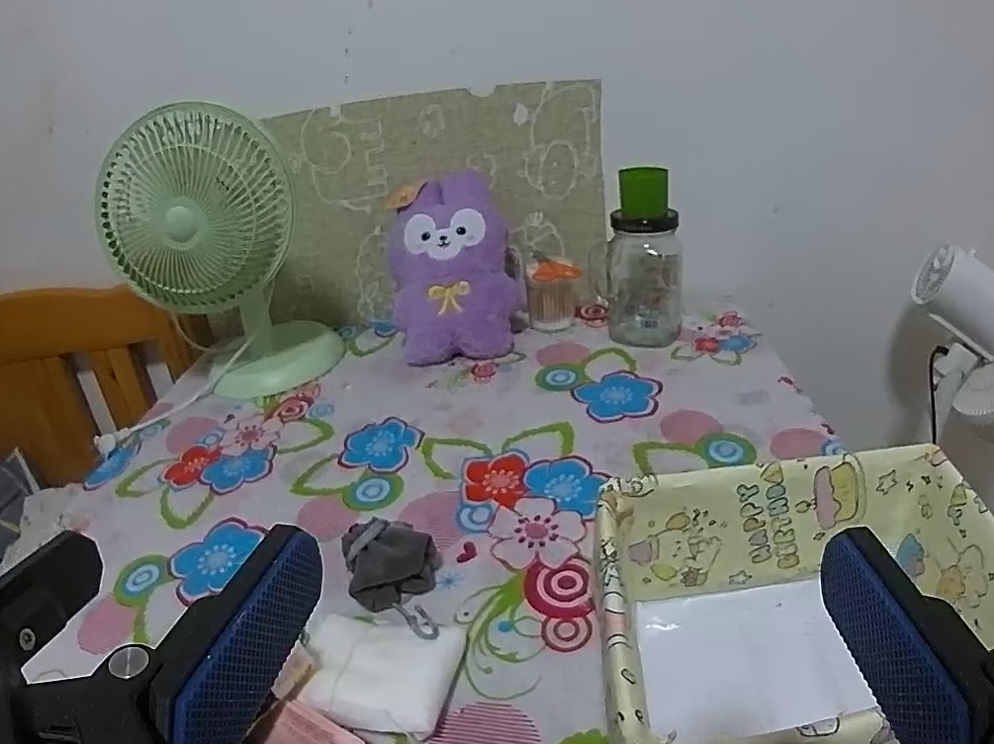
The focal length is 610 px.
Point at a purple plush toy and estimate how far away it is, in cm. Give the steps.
Pixel: (456, 299)
Endpoints: (391, 271), (504, 261)
Span in pixels = sqrt((504 - 391)**2 + (271 - 261)**2) = 113 px
Actual span ~ 12.7 cm
Depth = focal length * actual span / span in pixels = 610 * 12.7 / 113 = 68.6 cm
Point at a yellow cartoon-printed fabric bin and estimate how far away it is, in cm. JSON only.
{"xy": [731, 527], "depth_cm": 30.4}
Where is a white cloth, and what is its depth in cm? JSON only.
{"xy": [385, 678], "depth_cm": 27.2}
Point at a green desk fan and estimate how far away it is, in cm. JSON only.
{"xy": [192, 188], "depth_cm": 46.7}
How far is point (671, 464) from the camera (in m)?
0.466
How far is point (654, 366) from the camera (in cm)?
61.6
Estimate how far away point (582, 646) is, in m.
0.319
